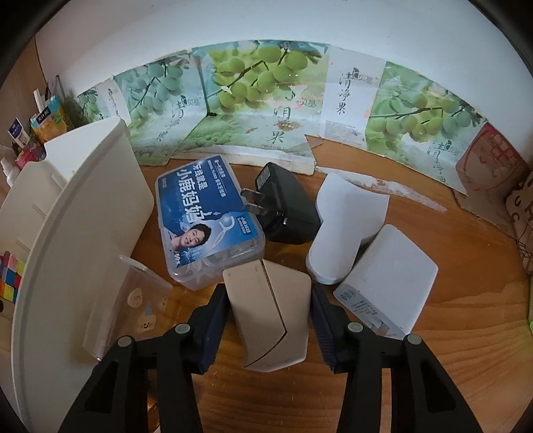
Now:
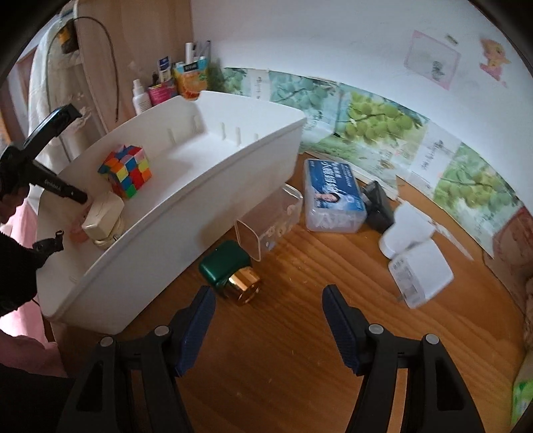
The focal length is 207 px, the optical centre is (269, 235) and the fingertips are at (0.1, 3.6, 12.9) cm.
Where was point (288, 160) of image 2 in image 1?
[131, 194]
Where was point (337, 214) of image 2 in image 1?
[213, 262]
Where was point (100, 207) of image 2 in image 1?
out of view
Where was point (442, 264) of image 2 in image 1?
[419, 265]
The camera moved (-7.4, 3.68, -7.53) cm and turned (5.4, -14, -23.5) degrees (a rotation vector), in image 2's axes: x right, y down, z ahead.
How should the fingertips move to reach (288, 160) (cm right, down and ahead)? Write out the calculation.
Match in image 1: (131, 194)
Lens distortion: too large to triangulate
Depth: about 21.6 cm
Right of the camera: about 2.1 cm
Down from the camera: about -8.2 cm
Offset = (right, down, depth) - fingertips = (2.1, -8.2, 21.6) - (0.1, 3.6, 12.9) = (2.0, -11.8, 8.7) cm
Between the fingers? no
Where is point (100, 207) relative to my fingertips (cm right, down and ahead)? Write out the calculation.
Match in image 1: out of view, so can't triangulate
Depth: about 17.8 cm
Right of the camera: about -19.7 cm
Down from the camera: about -3.2 cm
Offset = (right, down, depth) - fingertips = (-19.7, -3.2, 17.8) - (0.1, 3.6, 12.9) = (-19.8, -6.8, 4.9) cm
Between the fingers? no
